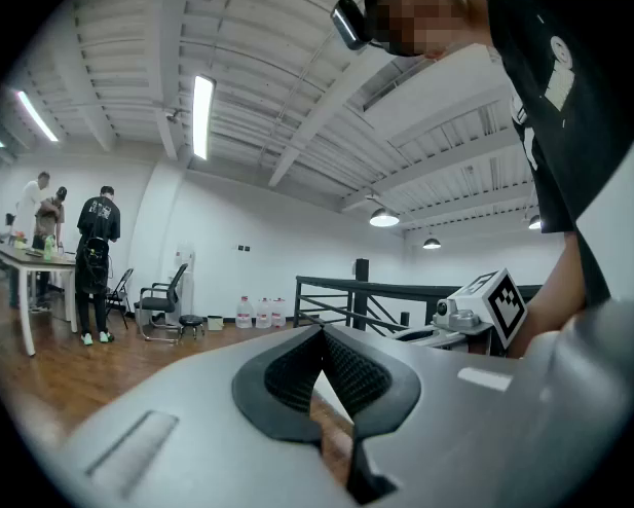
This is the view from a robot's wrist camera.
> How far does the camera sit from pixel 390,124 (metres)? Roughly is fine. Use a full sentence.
Looking through the camera, pixel 390,124 is about 1.3 m away.
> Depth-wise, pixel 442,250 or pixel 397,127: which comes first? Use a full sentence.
Of pixel 442,250 and pixel 397,127, the camera is closer to pixel 397,127.
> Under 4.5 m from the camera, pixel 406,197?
yep
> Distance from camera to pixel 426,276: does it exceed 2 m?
yep
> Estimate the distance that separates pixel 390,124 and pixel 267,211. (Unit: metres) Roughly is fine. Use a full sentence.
The estimated distance from pixel 267,211 to pixel 390,124 is 2.4 m.
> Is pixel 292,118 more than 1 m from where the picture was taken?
yep
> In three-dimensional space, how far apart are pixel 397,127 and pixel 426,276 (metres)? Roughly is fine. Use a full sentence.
In the real scene, pixel 397,127 and pixel 426,276 are separated by 4.8 m, point to point.
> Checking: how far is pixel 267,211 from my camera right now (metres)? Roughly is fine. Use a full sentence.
Pixel 267,211 appears at a camera distance of 2.8 m.
